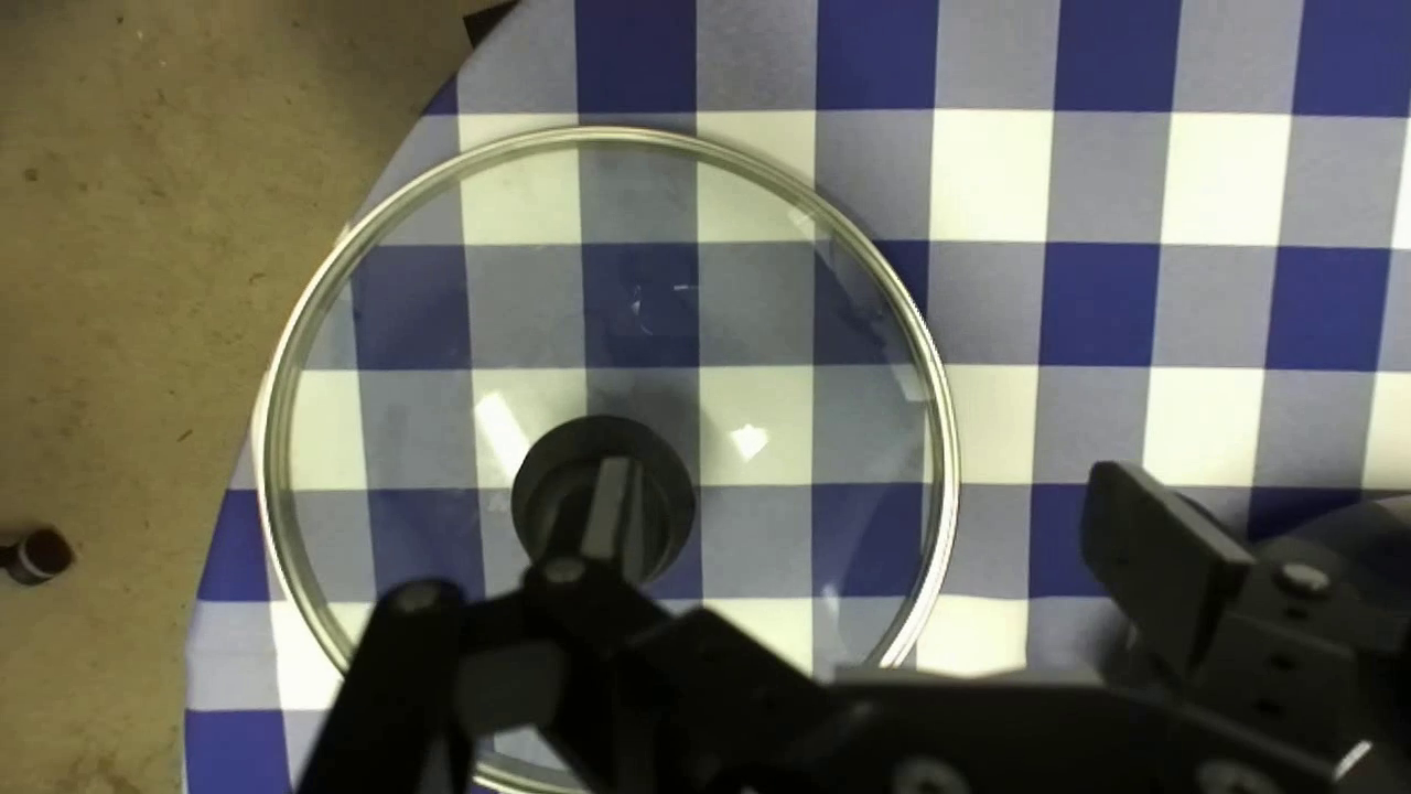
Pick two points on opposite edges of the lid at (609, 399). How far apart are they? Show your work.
Actual size ≈ 24.0 cm
Edge pixels: (268, 395), (949, 404)
Apparent size = √((949 − 268)² + (404 − 395)²) = 681 px
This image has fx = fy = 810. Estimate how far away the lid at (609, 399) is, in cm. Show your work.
Depth = focal length × actual size ÷ apparent size = 810 × 24.0 ÷ 681 = 28.5 cm
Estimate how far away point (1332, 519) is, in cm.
28.6
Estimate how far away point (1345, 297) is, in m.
0.285
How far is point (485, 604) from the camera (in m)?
0.114
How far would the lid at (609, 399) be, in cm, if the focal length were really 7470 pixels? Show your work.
Depth = focal length × actual size ÷ apparent size = 7470 × 24.0 ÷ 681 = 263.3 cm
